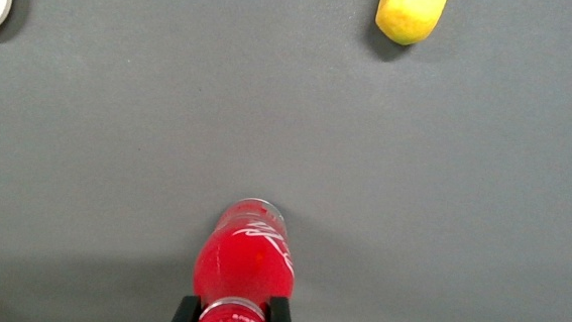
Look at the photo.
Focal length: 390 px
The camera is 30.8 cm above the tabletop.
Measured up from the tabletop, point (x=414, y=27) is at 3.7 cm.
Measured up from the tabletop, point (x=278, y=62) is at 0.0 cm.
